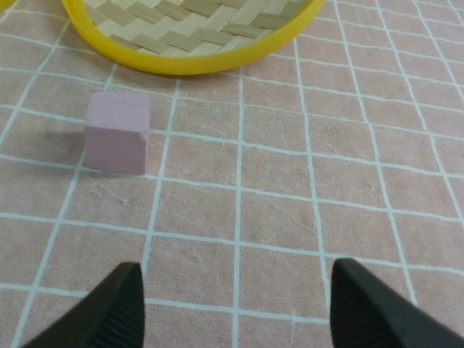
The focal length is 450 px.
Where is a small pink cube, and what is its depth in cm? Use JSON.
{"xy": [119, 111], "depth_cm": 25.6}
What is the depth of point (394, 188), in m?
0.296
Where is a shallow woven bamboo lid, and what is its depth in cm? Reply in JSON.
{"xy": [167, 23], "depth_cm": 37.1}
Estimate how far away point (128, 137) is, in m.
0.250
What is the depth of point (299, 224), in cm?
26.4
